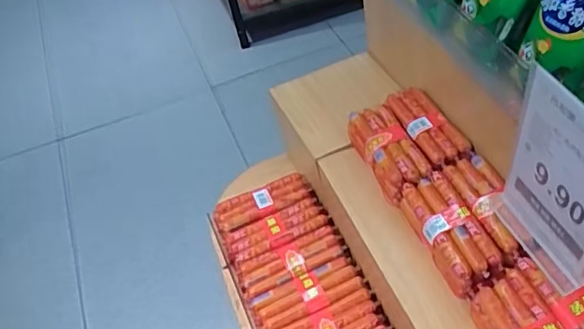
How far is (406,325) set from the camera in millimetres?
799

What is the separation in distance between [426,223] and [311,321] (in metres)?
0.25

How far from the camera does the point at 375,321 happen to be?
0.80 metres

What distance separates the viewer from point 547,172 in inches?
21.66

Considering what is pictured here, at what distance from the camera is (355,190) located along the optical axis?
2.780 ft

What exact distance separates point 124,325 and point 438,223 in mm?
1563

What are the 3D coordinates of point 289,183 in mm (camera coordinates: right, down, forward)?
(0, 35, 1022)

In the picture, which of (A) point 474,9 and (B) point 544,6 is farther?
(A) point 474,9

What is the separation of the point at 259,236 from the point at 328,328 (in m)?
0.21

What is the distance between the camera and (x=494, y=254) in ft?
2.08

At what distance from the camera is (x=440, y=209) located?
69.4 centimetres

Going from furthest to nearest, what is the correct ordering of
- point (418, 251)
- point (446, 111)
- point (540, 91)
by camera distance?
point (446, 111) > point (418, 251) > point (540, 91)

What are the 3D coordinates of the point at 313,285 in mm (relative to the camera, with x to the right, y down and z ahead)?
(37, 189, 861)

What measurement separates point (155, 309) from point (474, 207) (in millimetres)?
1561

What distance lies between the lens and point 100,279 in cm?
219.1

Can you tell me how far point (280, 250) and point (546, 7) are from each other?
0.56m

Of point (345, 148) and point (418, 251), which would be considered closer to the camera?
point (418, 251)

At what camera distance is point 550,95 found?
49.9 centimetres

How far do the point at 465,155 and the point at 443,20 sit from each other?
0.646ft

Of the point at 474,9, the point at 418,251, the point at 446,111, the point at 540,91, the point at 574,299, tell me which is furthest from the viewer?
the point at 446,111

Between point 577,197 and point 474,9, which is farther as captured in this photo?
point 474,9

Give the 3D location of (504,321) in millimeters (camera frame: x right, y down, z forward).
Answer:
(238, 177, 581)

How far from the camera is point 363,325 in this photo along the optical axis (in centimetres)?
79.7
